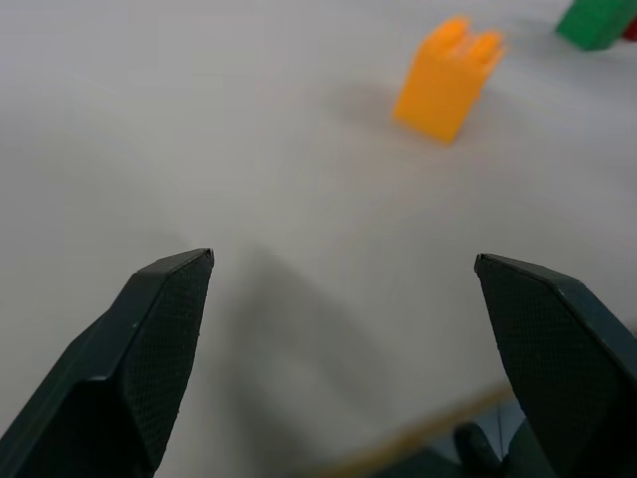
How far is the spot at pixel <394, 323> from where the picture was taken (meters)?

Approximately 0.112 m.

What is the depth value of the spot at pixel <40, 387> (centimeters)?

Approximately 5.6 cm.

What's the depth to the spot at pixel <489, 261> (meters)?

Approximately 0.097 m.

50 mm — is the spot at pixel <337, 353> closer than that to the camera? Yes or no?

No.

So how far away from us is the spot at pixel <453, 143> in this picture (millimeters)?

Approximately 168 mm.

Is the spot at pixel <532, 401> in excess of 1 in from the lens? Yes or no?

Yes.

